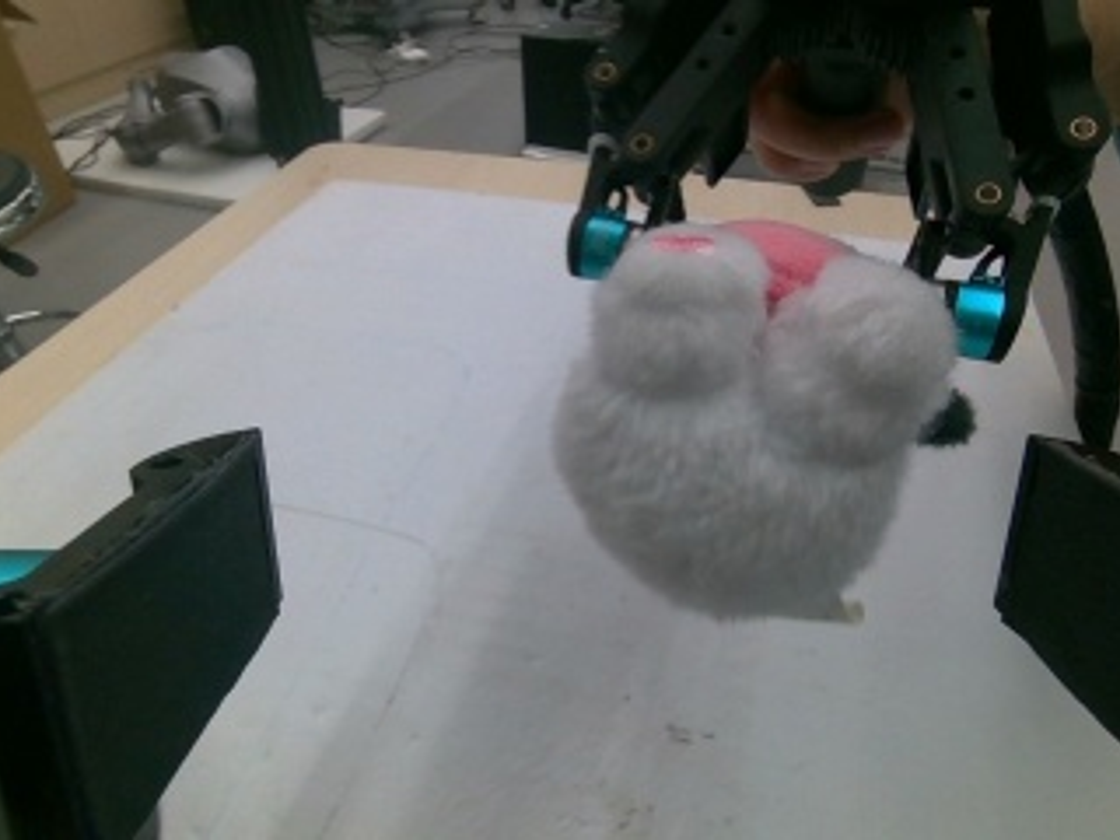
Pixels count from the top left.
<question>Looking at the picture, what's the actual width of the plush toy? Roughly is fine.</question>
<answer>0.04m</answer>
